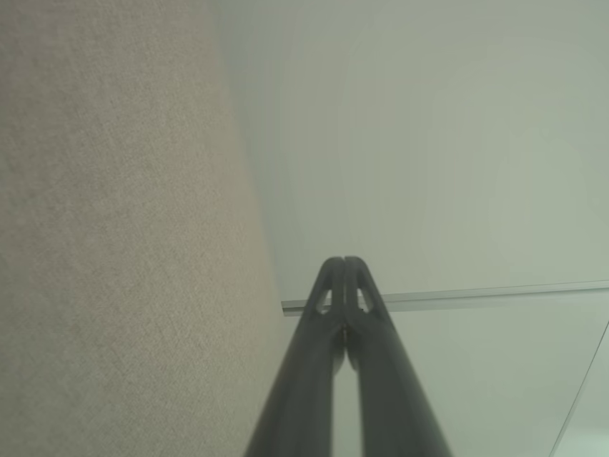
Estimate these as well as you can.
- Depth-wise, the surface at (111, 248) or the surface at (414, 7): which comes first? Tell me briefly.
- the surface at (111, 248)
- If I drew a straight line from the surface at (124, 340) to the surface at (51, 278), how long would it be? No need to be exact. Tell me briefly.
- Roughly 6 centimeters in a straight line.
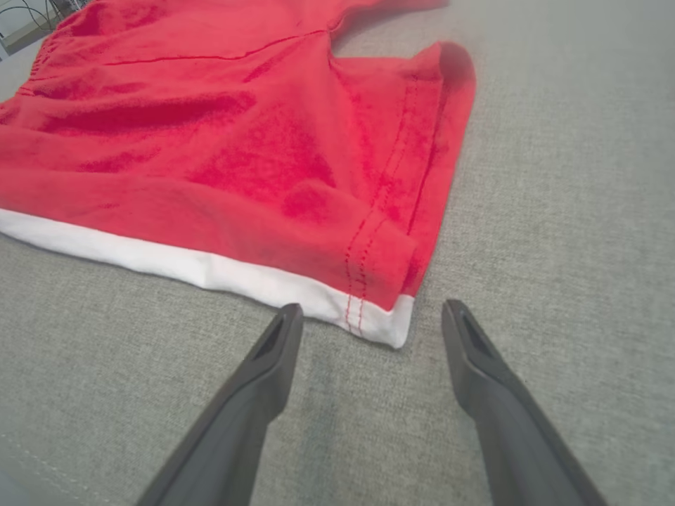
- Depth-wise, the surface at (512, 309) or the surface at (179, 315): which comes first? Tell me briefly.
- the surface at (512, 309)
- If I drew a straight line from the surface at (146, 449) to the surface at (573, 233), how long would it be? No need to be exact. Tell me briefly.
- Roughly 17 centimeters in a straight line.
